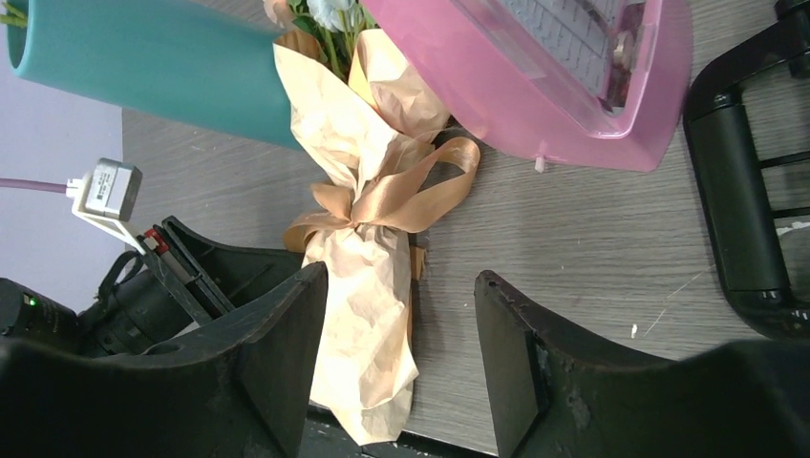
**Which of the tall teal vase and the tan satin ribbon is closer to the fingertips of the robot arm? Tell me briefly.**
Nearer: the tan satin ribbon

